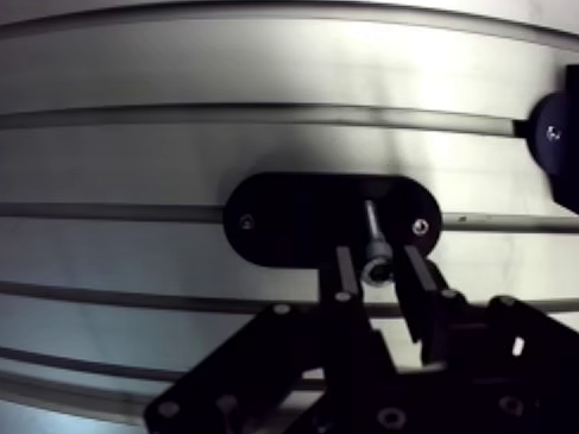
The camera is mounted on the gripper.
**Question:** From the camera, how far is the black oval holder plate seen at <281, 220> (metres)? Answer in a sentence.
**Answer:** The black oval holder plate seen at <281, 220> appears at a camera distance of 0.209 metres.

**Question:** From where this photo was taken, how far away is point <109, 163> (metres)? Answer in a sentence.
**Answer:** Relative to the camera, point <109, 163> sits at a depth of 0.216 metres.

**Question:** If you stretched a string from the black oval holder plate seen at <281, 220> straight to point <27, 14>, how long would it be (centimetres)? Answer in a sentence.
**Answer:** The straight-line distance between the black oval holder plate seen at <281, 220> and point <27, 14> is 17.3 centimetres.

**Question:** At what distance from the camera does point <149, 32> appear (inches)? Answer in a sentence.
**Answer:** Measured from the camera, point <149, 32> is 7.8 inches away.

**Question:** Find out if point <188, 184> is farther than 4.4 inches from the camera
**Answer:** yes

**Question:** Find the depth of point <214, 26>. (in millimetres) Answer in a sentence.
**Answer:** The estimated depth of point <214, 26> from the camera is 197 millimetres.

